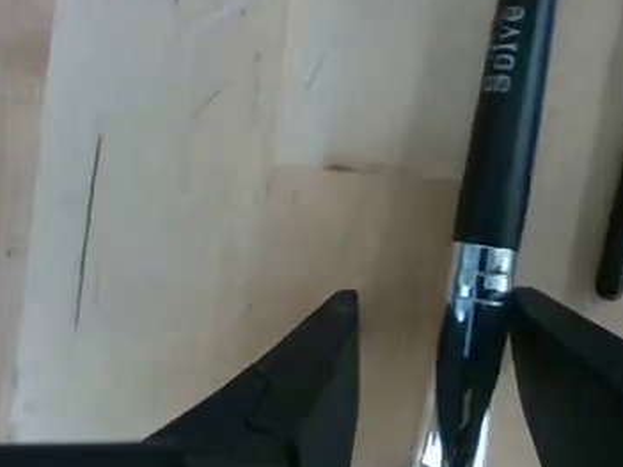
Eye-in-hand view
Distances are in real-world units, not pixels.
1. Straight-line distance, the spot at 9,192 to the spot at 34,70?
0.024 m or so.
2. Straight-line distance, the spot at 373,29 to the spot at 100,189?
0.061 m or so.
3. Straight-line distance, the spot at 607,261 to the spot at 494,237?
0.023 m or so.
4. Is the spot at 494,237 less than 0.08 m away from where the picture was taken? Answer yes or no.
no
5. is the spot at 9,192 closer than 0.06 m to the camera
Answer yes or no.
no
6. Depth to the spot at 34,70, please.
I'd say 0.119 m.
